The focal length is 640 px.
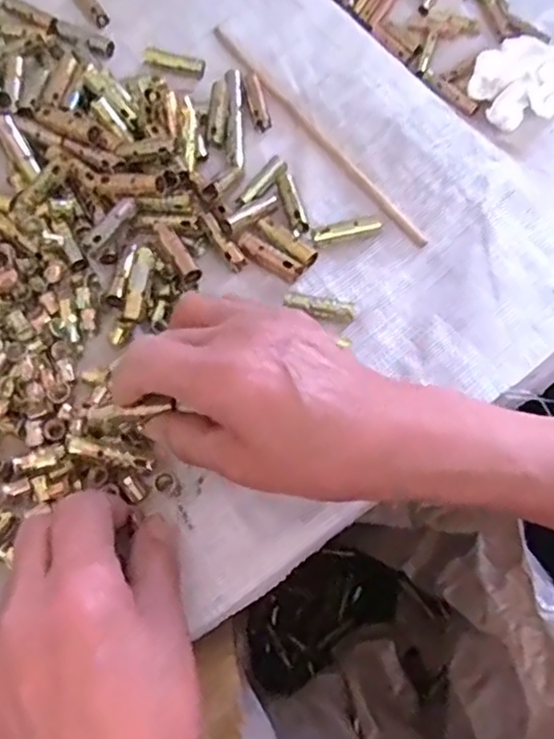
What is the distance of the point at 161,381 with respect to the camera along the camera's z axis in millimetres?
260

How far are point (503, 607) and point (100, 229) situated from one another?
31.4 centimetres

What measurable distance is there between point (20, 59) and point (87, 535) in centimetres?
30.8

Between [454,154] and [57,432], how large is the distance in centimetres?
28.7

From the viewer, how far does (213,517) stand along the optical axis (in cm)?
30.5

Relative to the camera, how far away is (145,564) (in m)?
0.27

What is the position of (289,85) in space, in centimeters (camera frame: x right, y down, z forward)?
(0.8, -19.0, 43.1)

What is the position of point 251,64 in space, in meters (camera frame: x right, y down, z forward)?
(-0.017, -0.208, 0.438)

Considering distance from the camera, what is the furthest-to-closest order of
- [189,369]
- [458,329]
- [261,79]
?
1. [261,79]
2. [458,329]
3. [189,369]

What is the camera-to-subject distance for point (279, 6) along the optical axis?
1.501 feet

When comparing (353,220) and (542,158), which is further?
(542,158)

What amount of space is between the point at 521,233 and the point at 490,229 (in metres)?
0.02

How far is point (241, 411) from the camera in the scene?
253mm

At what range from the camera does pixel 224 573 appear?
293 millimetres

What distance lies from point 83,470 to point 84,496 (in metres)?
0.04

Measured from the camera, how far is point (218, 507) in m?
0.31

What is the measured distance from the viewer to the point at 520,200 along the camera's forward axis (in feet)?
1.25

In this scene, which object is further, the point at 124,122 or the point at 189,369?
the point at 124,122

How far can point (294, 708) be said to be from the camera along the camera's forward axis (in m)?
0.48

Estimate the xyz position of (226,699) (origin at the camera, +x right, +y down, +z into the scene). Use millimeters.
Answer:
(-23, 153, 298)

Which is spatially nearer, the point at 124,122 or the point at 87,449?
the point at 87,449

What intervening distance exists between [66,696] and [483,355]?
0.818 ft

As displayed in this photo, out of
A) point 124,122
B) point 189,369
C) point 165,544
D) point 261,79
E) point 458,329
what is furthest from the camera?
point 261,79
